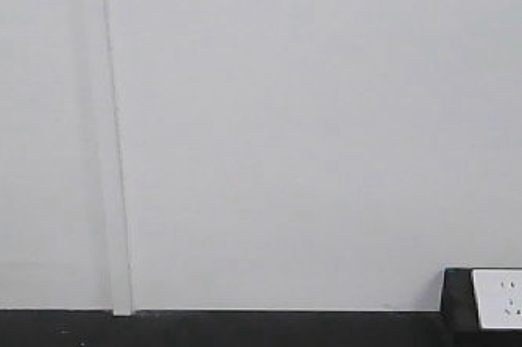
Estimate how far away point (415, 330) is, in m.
1.00
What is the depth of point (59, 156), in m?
0.96
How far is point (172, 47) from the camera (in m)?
0.91
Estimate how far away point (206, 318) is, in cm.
104.8
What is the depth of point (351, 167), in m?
0.97
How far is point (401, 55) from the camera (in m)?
0.91
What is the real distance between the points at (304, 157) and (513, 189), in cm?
27.1
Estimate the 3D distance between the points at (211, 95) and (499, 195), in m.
0.39
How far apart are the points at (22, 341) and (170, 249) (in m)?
0.23
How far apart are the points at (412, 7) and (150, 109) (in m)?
0.33
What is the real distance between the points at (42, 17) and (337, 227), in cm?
44.2
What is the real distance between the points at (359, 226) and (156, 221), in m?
0.26
